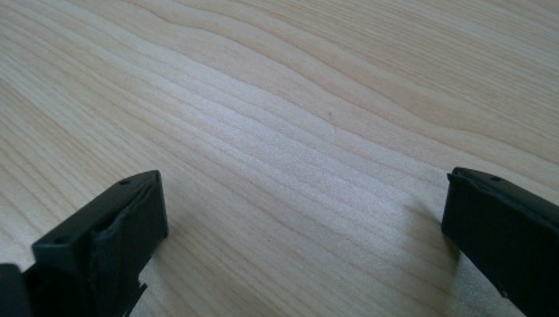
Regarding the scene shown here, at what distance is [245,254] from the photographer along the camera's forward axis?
0.093 m

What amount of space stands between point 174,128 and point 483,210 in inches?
4.13

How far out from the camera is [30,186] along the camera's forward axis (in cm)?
10.4

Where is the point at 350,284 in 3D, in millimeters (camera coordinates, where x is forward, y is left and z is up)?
(89, -22, -39)

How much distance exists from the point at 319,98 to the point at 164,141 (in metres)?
0.065

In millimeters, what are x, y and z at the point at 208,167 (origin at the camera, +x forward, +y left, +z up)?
(107, 26, -3)

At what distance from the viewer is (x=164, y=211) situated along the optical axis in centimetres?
8.6

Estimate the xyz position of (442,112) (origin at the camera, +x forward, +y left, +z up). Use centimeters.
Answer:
(11.7, -6.7, 1.9)

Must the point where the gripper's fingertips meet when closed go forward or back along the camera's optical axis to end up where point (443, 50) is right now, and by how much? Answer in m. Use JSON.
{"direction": "forward", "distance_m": 0.021}

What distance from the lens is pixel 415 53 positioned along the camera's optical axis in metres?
0.133

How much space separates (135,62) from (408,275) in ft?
0.457

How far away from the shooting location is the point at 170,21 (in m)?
0.143

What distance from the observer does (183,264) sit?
0.092 m

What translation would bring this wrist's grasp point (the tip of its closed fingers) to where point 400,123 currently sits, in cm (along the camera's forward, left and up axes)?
(0.3, -4.0, 2.0)

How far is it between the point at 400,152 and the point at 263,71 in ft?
0.220

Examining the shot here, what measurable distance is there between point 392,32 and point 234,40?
7.7 centimetres

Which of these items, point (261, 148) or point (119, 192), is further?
point (261, 148)

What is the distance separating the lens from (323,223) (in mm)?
97

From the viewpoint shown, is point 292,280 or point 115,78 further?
point 115,78

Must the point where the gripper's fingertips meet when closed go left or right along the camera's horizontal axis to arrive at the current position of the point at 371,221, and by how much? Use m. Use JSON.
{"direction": "right", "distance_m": 0.023}

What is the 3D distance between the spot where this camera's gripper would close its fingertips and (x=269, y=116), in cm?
2.7

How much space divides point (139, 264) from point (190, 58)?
0.095 meters

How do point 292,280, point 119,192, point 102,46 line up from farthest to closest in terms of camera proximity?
point 102,46 → point 292,280 → point 119,192

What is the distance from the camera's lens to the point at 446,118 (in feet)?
0.382

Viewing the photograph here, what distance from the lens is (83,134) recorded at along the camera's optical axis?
11.4cm

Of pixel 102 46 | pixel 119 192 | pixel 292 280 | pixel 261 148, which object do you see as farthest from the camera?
pixel 102 46

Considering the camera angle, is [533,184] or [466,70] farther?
[466,70]
